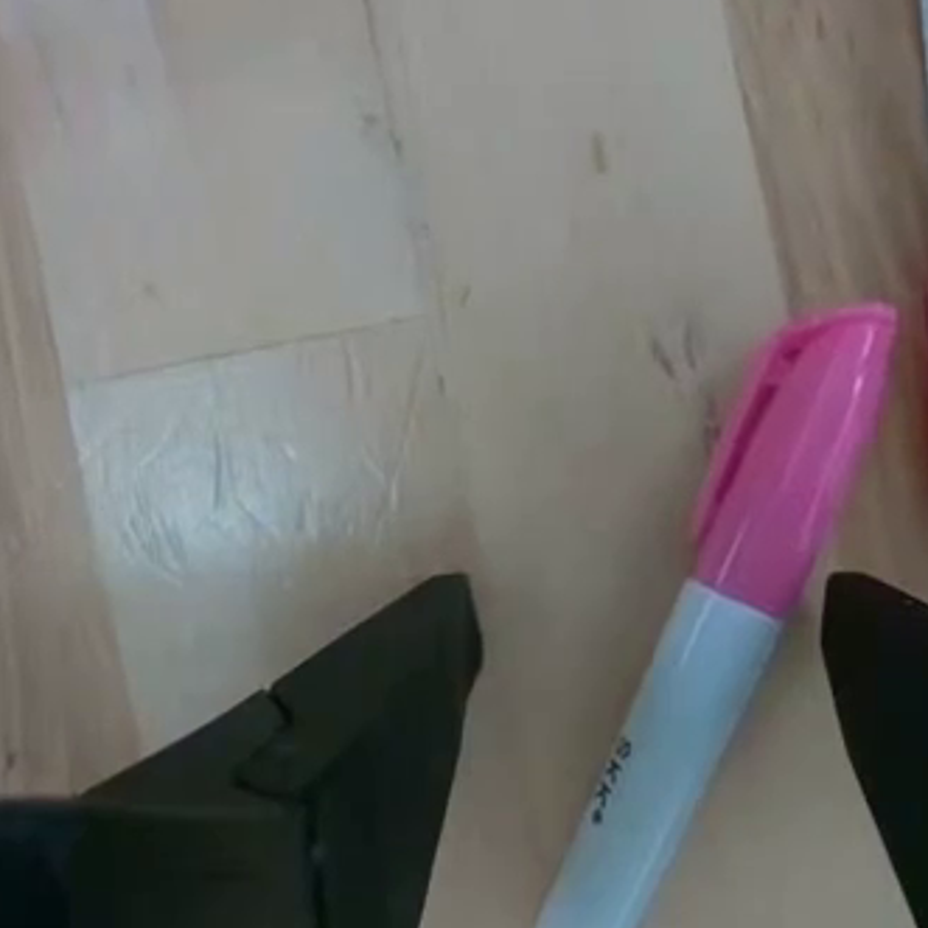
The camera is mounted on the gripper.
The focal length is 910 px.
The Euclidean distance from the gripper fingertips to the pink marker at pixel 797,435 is one inch.
